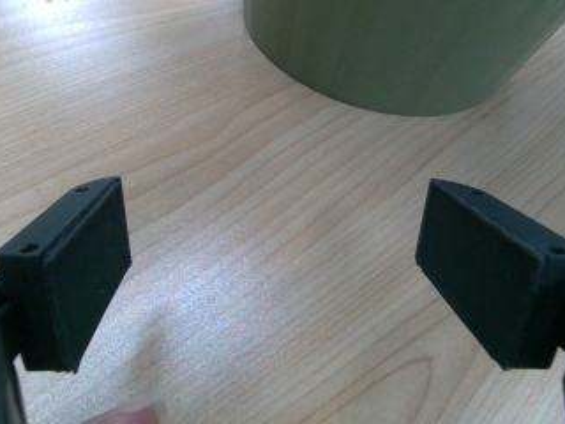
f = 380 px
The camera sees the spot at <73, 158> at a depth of 0.154 m.
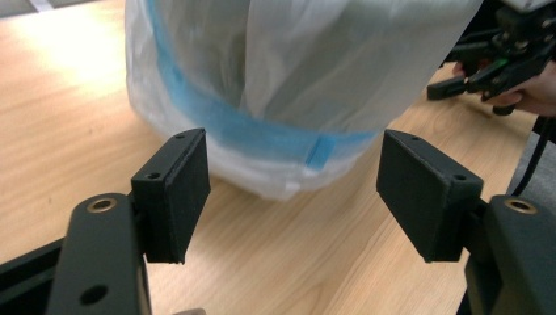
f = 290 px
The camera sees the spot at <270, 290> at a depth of 0.228 m.
